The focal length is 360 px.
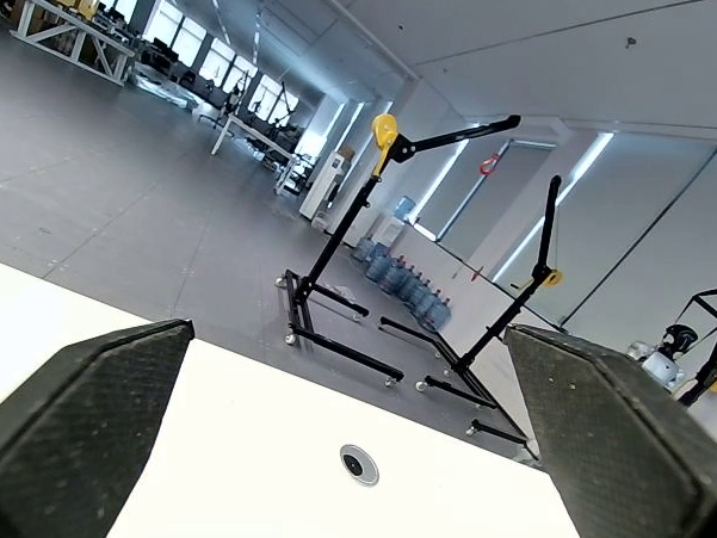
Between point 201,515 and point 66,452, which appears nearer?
point 66,452

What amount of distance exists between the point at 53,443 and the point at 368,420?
514 millimetres

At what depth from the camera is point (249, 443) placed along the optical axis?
0.361 m

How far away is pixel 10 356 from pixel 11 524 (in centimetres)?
35.7

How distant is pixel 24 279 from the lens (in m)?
0.379

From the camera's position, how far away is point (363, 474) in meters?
0.415

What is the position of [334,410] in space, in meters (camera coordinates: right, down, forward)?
(-0.034, 0.201, 0.495)

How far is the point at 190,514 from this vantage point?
267 mm

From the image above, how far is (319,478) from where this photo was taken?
1.219 feet

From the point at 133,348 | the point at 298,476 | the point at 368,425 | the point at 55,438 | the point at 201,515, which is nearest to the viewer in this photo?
the point at 55,438

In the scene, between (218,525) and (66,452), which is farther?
(218,525)

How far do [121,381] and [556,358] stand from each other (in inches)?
3.46

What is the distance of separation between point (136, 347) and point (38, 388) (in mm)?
19

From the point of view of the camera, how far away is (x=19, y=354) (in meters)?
0.303

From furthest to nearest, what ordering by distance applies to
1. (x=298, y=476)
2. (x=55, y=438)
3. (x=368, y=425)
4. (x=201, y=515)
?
(x=368, y=425) → (x=298, y=476) → (x=201, y=515) → (x=55, y=438)

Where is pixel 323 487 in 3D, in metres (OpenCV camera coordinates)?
(-0.037, 0.231, 0.365)

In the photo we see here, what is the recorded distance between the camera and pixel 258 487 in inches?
12.65

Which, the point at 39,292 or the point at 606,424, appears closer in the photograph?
the point at 606,424

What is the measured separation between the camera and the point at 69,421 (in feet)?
0.183

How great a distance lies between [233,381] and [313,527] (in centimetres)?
18.8

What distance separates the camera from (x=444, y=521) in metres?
0.425

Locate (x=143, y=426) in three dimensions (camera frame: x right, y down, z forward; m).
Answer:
(-0.046, 0.034, 0.075)

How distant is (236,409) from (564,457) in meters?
0.387
